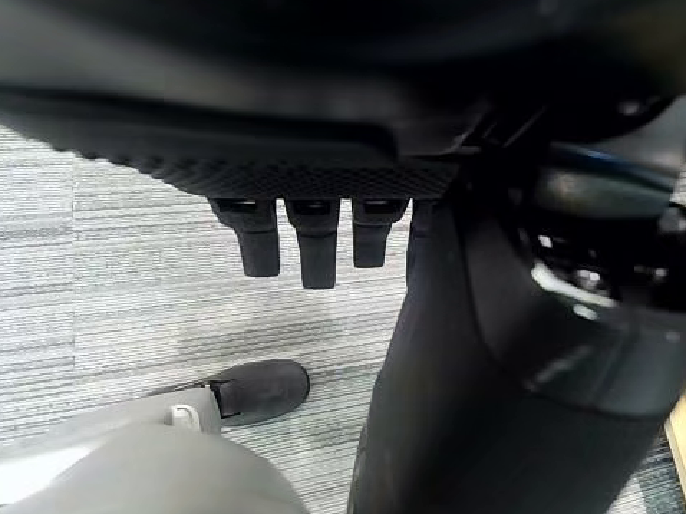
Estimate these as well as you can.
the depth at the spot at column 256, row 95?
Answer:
5.8 cm
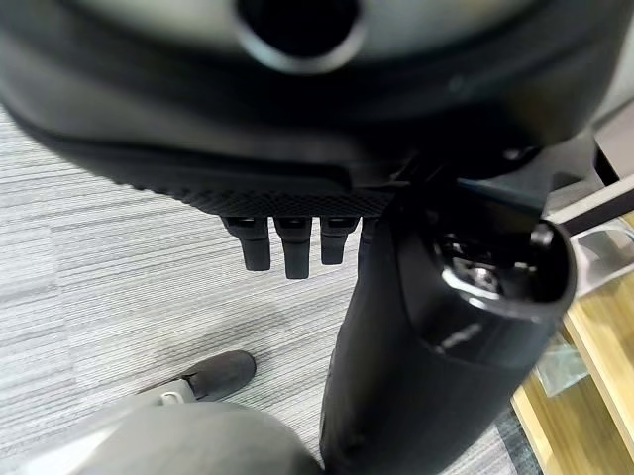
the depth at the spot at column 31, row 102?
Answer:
4.9 cm
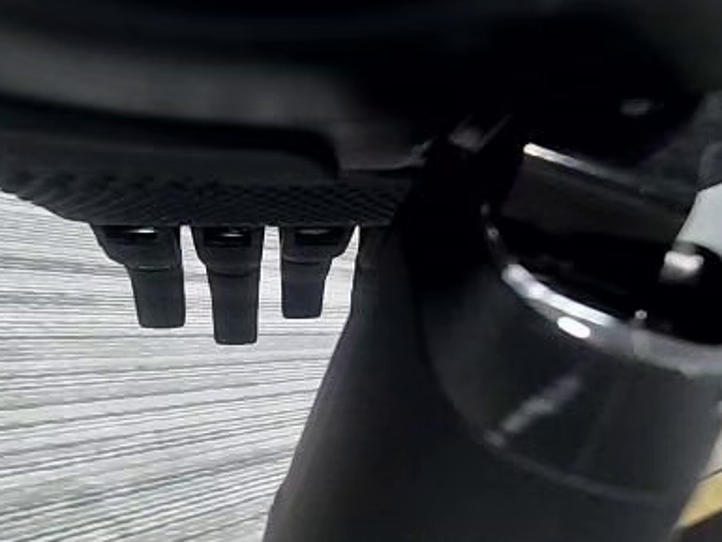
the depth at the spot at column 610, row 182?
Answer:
6.4 cm
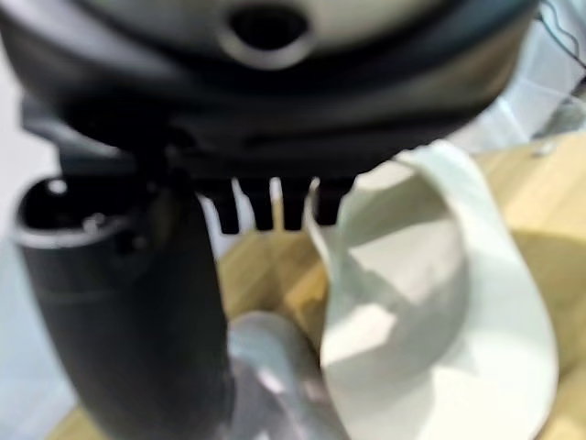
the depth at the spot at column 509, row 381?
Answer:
10.6 cm
